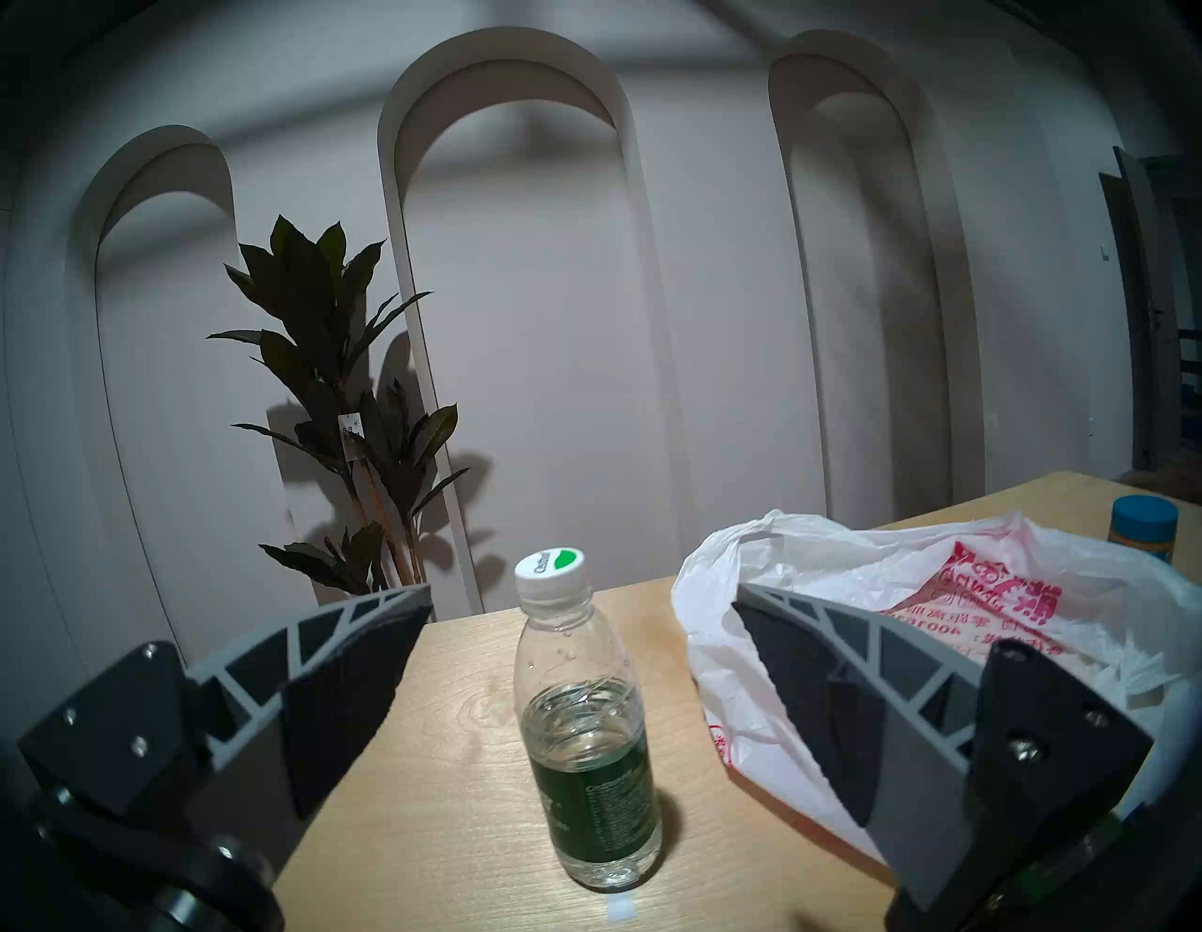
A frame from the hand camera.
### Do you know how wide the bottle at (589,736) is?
Approximately 2.2 inches.

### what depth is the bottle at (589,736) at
Depth: 7.4 inches.

